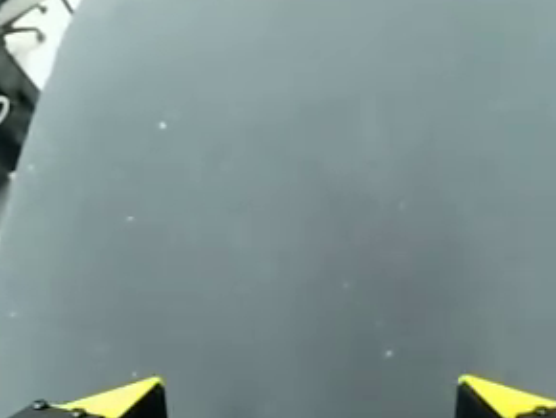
Query: camera to pixel (x=77, y=87) distance pls
Measure in centimeters. Round it.
Result: 33 centimetres
Query: How far back from the lens is pixel (x=234, y=317) in centimeters? Round it.
Result: 21 centimetres
Query: Taking depth into account, what's the distance between pixel (x=426, y=198) and pixel (x=347, y=177) in centimeters? Round it.
Result: 5 centimetres
Query: Which one is closer to the lens, pixel (x=426, y=198) or pixel (x=87, y=96), in this image?
Result: Pixel (x=426, y=198)
Query: how far pixel (x=211, y=140) from pixel (x=77, y=87)
Measure in centimeters. Round it.
Result: 17 centimetres
Query: Q: distance between pixel (x=332, y=259) and pixel (x=87, y=96) in centimeters? Round it.
Result: 26 centimetres
